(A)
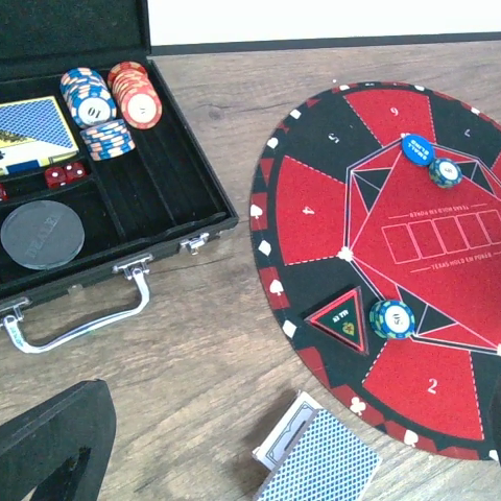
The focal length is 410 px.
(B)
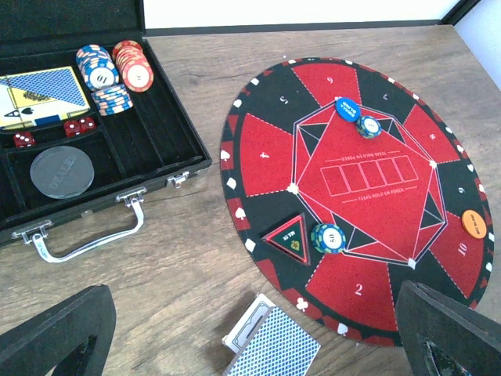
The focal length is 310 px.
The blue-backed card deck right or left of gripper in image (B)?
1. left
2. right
1.
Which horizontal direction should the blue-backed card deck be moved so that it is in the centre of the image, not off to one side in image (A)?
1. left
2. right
1.
